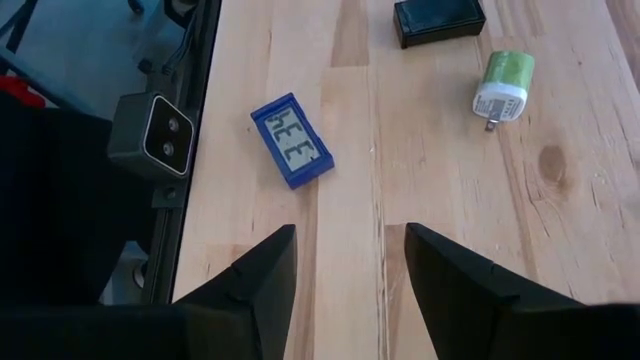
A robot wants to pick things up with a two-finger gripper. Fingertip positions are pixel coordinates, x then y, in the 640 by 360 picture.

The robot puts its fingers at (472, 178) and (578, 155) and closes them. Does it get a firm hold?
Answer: No

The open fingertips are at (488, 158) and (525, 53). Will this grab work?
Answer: Yes

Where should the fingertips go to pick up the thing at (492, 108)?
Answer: [[458, 89], [535, 111]]

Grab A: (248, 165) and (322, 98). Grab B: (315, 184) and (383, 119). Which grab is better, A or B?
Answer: A

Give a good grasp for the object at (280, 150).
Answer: [[258, 164], [327, 124]]

